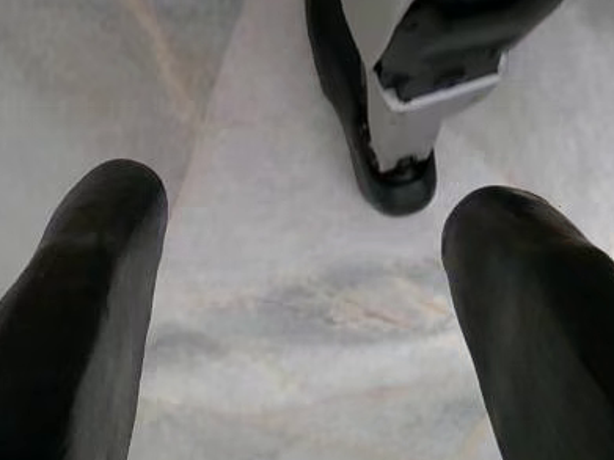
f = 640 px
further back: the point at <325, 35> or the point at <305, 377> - the point at <305, 377>
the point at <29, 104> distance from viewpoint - 499mm
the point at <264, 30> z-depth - 490mm
